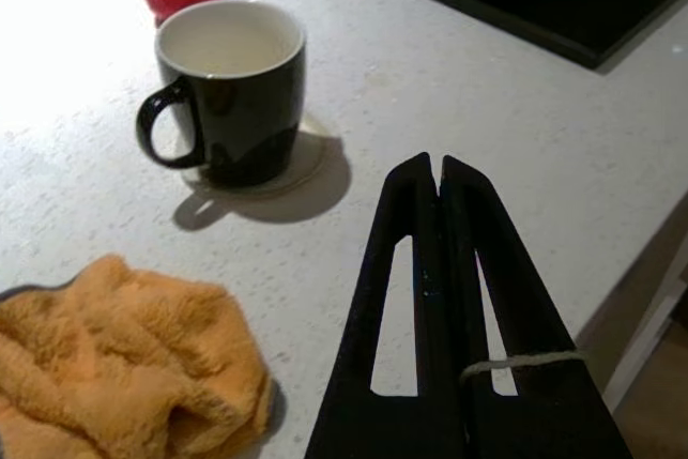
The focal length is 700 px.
Q: Suppose the cup gets flicked horizontally so it crosses the whole picture before leaving. Does it go left or right?
A: Right
Q: If something struck the cup on its left as seen in the photo, would the cup move toward the edge or the middle of the frame?
A: The middle
Q: Between saying the orange cloth seen at (106,367) is on the photo's right and saying it is on the photo's left, which is accurate, the first or the second?
A: The second
